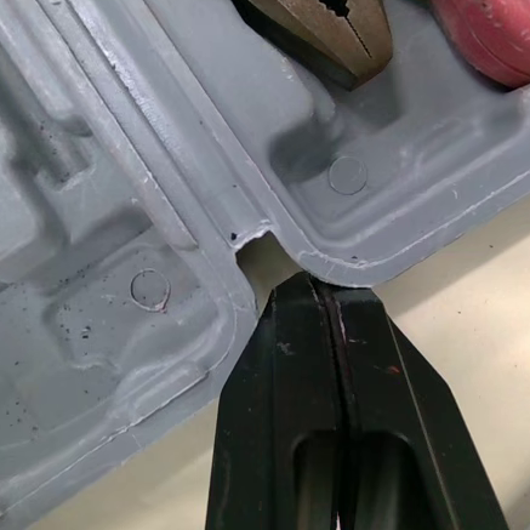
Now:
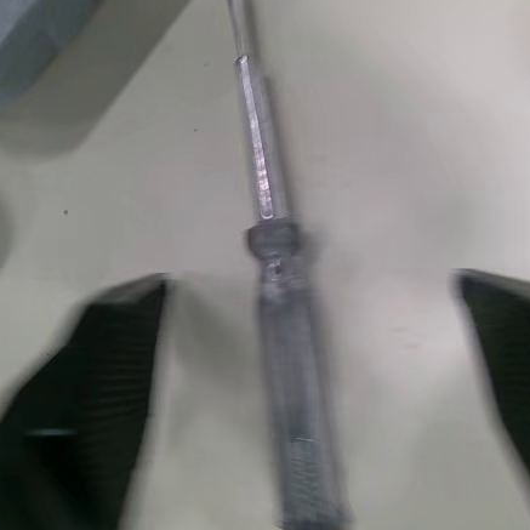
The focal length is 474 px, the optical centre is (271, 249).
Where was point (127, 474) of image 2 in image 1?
on the gripper
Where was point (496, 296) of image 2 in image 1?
on the gripper
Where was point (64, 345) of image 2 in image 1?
on the gripper
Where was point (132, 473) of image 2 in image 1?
on the gripper
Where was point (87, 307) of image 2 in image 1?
on the gripper
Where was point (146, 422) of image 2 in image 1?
on the gripper
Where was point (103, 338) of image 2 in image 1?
on the gripper
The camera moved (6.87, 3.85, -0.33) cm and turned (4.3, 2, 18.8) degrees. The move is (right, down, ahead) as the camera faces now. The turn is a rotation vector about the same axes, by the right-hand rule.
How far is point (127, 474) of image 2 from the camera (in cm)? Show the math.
In image 1: it moves with the camera, so can't triangulate
Depth: about 7.5 cm
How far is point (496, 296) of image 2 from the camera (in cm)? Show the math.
In image 1: it moves with the camera, so can't triangulate
Depth: about 8.5 cm
